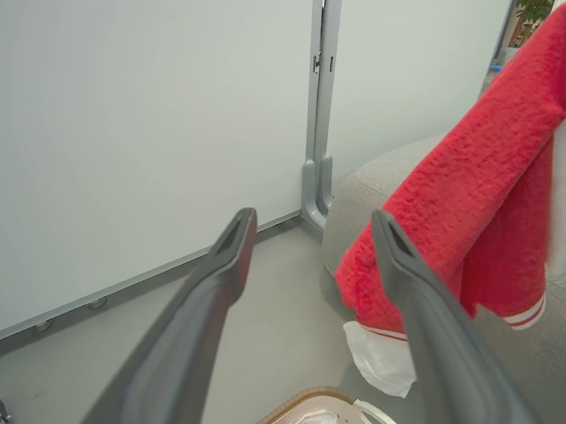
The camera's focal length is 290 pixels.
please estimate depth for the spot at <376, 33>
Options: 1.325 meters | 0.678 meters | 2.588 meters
0.678 meters
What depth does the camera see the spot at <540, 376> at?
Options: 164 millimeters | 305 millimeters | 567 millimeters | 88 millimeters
305 millimeters
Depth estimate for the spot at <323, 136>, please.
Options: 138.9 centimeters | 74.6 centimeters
74.6 centimeters
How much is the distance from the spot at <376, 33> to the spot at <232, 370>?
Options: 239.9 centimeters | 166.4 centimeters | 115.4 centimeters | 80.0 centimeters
80.0 centimeters
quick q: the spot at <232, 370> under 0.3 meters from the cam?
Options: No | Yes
No
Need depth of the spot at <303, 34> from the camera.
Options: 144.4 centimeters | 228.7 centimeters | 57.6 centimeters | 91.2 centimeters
57.6 centimeters
